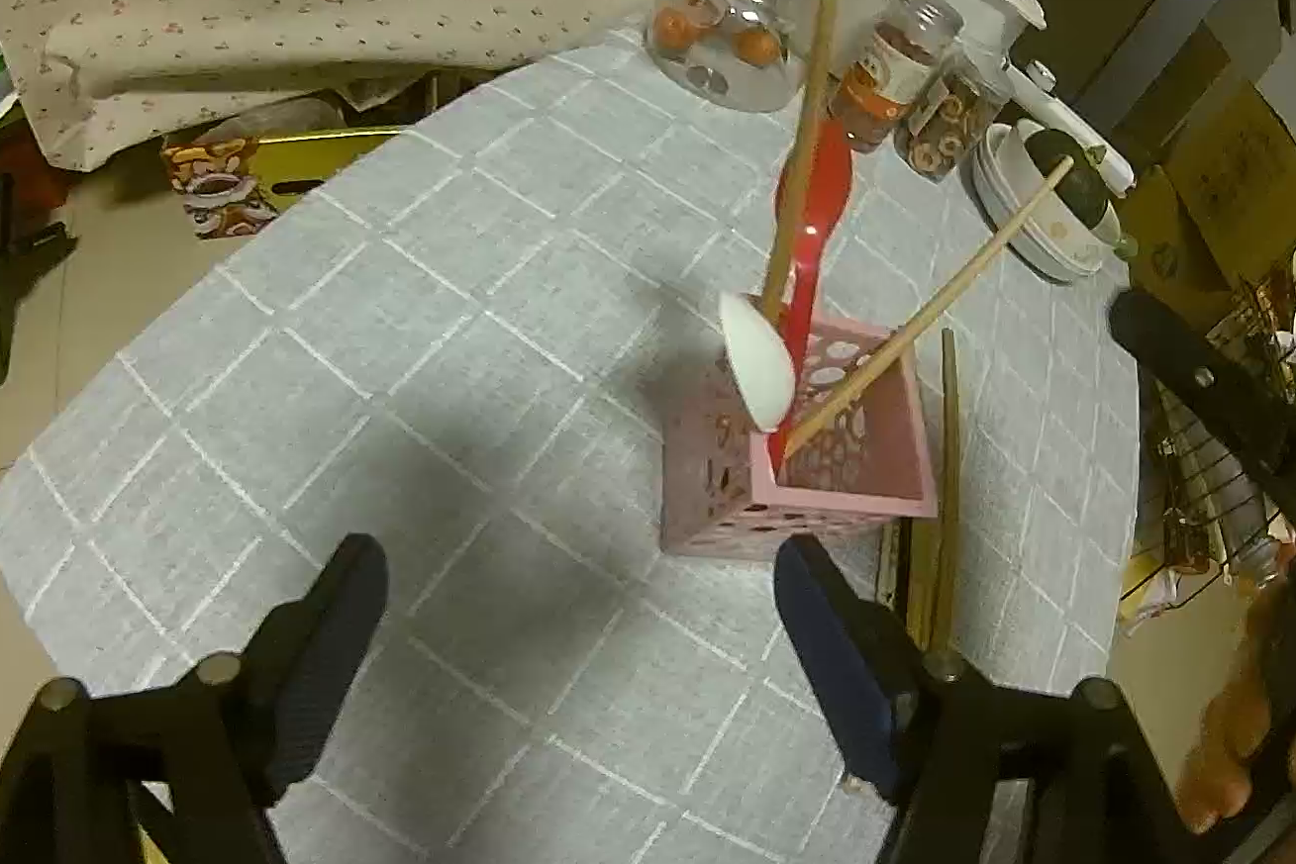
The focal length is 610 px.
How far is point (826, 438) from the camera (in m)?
0.256
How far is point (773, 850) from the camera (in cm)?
20.5
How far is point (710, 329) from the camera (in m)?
0.319
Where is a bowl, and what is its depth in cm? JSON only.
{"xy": [1048, 223], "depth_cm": 38.8}
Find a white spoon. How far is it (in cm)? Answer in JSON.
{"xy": [759, 363], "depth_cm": 15.6}
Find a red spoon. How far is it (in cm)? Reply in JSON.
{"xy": [819, 230], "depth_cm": 18.2}
